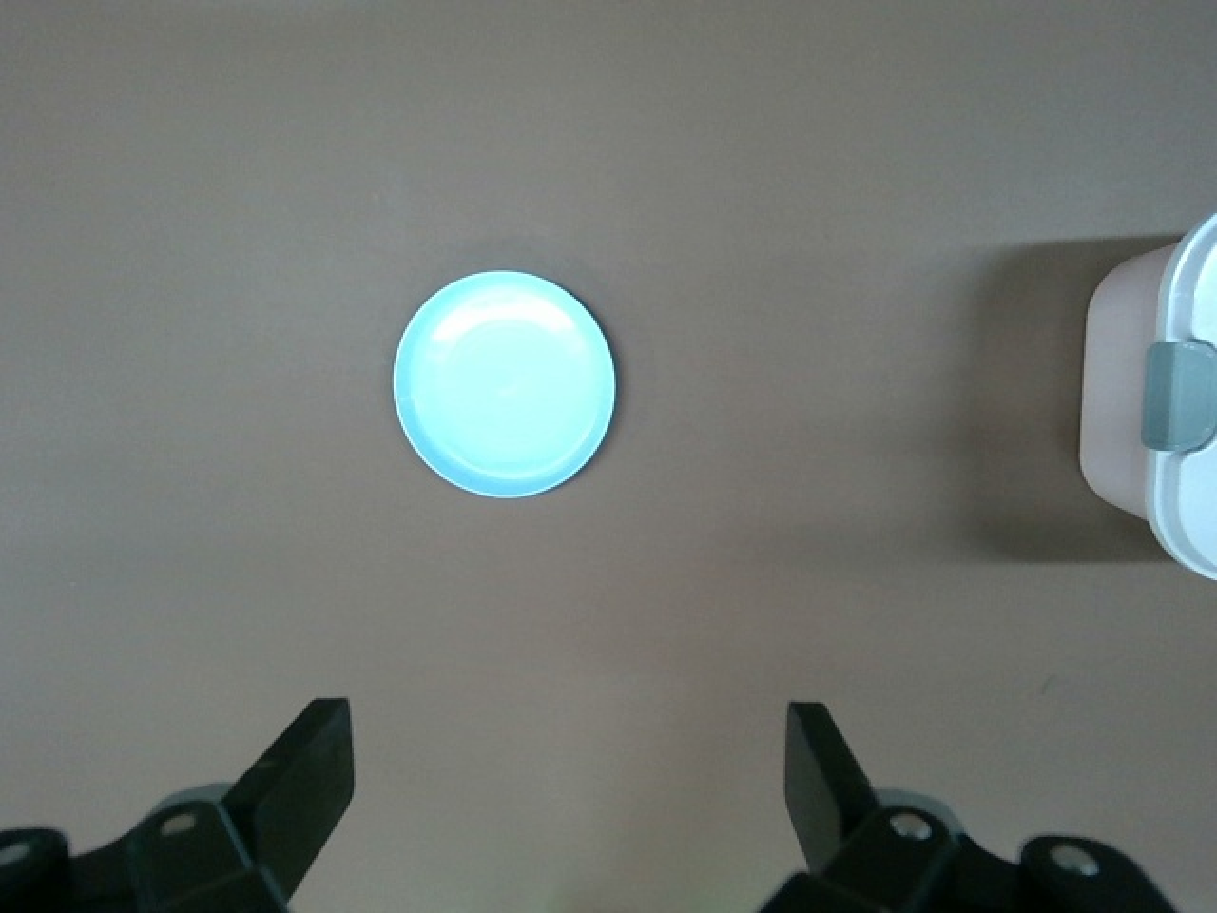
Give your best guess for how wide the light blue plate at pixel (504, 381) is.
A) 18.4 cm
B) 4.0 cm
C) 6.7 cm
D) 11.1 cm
A)

